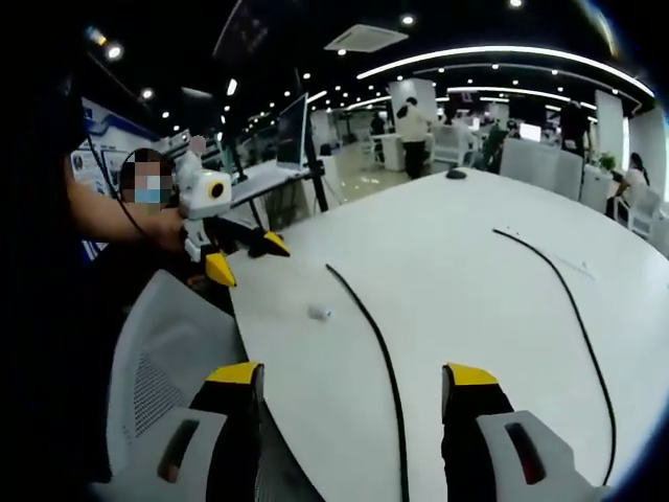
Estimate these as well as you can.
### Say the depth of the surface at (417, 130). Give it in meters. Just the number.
2.959

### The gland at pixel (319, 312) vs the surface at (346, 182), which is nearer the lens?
gland at pixel (319, 312)

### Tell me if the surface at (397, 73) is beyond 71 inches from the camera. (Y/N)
Y

